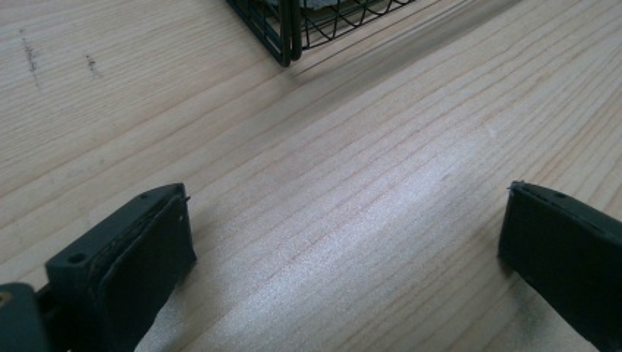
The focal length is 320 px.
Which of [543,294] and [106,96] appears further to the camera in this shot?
[106,96]

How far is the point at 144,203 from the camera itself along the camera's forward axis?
73 millimetres

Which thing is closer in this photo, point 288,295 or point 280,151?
point 288,295

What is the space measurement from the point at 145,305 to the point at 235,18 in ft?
0.42

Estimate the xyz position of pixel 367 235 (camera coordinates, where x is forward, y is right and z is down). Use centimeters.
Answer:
(10.2, 1.8, 1.9)

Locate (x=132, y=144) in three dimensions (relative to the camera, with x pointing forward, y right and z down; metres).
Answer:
(0.118, -0.066, -0.012)

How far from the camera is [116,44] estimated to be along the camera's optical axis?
0.14 m

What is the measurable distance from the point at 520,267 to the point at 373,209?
0.04 m

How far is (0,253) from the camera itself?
0.10m

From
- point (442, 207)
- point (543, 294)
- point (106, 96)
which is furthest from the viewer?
point (106, 96)

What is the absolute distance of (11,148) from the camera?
117 mm

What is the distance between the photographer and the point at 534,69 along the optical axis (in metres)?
0.13

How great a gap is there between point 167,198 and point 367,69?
9.5 centimetres

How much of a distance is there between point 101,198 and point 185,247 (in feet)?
0.16

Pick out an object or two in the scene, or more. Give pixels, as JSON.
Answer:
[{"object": "black wire basket", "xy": [289, 28]}]

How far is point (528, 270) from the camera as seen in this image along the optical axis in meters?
0.08

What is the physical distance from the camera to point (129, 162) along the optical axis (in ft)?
0.38

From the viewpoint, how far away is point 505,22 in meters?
0.14
